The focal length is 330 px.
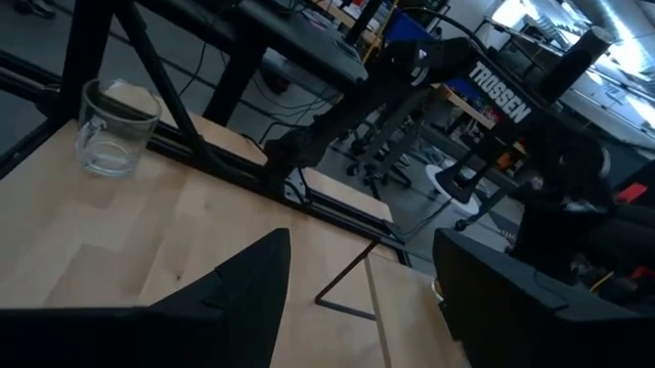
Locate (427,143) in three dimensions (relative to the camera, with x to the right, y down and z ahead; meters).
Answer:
(0.827, -0.361, 2.875)

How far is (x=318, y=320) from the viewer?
54.9cm

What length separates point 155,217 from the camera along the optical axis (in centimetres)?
51.3

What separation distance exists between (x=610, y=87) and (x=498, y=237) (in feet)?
10.37

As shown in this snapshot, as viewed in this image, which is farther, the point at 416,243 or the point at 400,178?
the point at 400,178

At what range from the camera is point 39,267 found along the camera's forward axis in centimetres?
37.7

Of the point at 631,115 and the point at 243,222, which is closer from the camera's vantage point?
the point at 243,222

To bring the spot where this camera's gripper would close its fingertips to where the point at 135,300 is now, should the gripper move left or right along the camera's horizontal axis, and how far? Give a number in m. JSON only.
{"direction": "left", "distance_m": 0.254}

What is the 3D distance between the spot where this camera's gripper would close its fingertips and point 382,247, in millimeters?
719

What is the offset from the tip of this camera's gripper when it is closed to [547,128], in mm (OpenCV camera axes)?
(222, -80, 248)

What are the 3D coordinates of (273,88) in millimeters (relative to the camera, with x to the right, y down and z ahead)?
(-539, -908, 3111)

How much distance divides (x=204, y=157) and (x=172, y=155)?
0.186ft

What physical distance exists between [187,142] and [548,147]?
565 mm

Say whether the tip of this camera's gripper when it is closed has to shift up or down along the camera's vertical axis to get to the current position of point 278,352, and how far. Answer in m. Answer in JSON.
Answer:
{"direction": "down", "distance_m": 0.218}

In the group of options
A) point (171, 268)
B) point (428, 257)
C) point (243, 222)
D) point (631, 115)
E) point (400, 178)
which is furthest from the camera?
point (631, 115)

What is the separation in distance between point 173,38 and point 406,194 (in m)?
2.40

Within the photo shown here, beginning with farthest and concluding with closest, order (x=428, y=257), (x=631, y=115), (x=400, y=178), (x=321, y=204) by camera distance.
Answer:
1. (x=631, y=115)
2. (x=400, y=178)
3. (x=428, y=257)
4. (x=321, y=204)

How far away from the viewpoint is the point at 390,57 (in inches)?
18.89

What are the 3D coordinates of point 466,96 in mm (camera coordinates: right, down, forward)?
(1000, -660, 2464)

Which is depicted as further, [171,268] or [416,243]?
[416,243]

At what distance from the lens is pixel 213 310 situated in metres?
0.06

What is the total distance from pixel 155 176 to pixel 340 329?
41.0 cm

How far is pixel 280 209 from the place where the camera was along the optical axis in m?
0.70

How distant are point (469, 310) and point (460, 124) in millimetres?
2863

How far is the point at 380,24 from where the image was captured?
2.29 metres

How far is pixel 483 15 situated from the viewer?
16.880 ft

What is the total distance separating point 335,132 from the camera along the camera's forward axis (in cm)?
60.1
